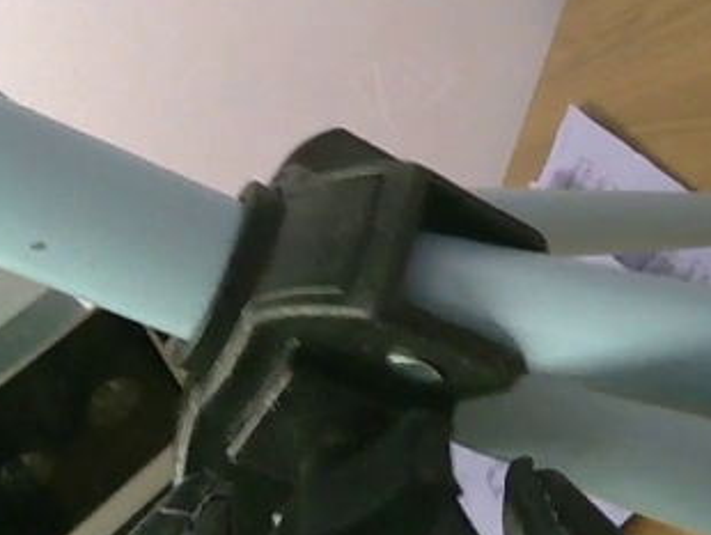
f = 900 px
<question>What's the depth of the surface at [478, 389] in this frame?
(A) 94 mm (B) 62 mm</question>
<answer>(A)</answer>
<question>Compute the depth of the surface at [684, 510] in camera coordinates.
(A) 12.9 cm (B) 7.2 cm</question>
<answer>(A)</answer>
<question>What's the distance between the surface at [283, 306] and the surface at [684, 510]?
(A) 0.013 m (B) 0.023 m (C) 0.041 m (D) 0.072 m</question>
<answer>(D)</answer>
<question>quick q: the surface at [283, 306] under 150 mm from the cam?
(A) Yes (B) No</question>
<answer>(A)</answer>
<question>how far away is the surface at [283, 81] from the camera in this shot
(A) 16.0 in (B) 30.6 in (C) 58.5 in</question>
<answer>(B)</answer>
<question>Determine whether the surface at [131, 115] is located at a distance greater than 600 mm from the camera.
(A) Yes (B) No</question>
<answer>(A)</answer>
